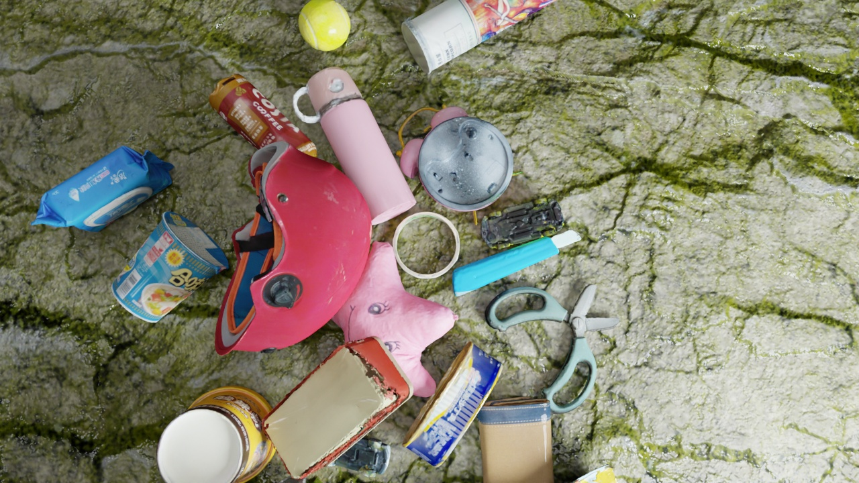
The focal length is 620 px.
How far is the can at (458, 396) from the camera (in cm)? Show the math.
Edges: (487, 354), (419, 457)
True span across the line of sight ≈ 14.8 cm
Apparent span = √((487 - 419)² + (457 - 354)²) = 123 px
Depth = focal length · true span / apparent span = 620 · 14.8 / 123 = 74.6 cm
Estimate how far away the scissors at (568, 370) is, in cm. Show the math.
Edges: (505, 290), (585, 399)
True span across the line of sight ≈ 17.0 cm
Apparent span = √((585 - 505)² + (399 - 290)²) = 135 px
Depth = focal length · true span / apparent span = 620 · 17.0 / 135 = 78.1 cm
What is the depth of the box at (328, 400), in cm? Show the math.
Edges: (277, 452), (392, 357)
True span across the line of sight ≈ 16.7 cm
Apparent span = √((392 - 277)² + (452 - 357)²) = 149 px
Depth = focal length · true span / apparent span = 620 · 16.7 / 149 = 69.5 cm
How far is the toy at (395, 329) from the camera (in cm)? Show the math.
Edges: (338, 310), (436, 387)
True span across the line of sight ≈ 14.9 cm
Apparent span = √((436 - 338)² + (387 - 310)²) = 125 px
Depth = focal length · true span / apparent span = 620 · 14.9 / 125 = 73.9 cm
